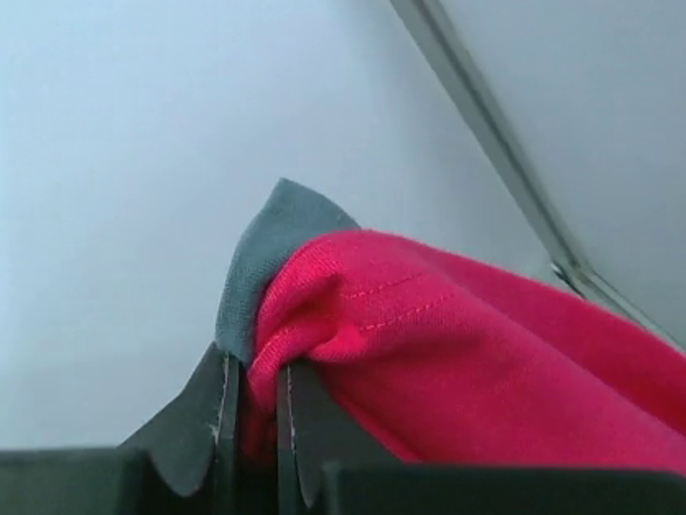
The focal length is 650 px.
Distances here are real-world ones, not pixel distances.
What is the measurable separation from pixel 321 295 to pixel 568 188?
592mm

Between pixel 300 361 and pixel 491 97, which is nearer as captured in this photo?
pixel 300 361

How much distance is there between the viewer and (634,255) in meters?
0.633

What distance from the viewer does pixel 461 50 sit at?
2.051 feet

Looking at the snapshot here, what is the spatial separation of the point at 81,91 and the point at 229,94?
13.6 centimetres

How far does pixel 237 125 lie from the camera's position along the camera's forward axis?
63.2cm

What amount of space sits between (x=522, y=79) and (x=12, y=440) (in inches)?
27.11

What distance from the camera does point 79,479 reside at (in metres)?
0.035

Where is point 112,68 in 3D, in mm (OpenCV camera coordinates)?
(-207, -170, 562)

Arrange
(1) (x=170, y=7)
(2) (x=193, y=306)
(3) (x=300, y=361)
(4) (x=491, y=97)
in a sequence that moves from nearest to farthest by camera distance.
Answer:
(3) (x=300, y=361), (1) (x=170, y=7), (4) (x=491, y=97), (2) (x=193, y=306)

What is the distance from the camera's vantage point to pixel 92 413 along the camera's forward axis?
0.759 meters

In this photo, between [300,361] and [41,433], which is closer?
[300,361]

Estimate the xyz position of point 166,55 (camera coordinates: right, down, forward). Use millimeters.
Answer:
(-160, -183, 572)

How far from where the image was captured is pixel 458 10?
1.853 ft

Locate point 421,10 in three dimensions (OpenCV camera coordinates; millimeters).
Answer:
(70, -225, 601)

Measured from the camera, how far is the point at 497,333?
12.3 centimetres

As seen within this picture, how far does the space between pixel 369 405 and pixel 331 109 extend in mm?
563

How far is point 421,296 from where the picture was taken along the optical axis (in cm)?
11.9

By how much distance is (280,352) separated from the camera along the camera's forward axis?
116 millimetres

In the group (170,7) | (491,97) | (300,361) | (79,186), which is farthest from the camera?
(491,97)

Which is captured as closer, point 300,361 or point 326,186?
point 300,361

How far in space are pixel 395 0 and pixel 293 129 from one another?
0.502ft

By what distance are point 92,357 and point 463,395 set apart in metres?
0.678
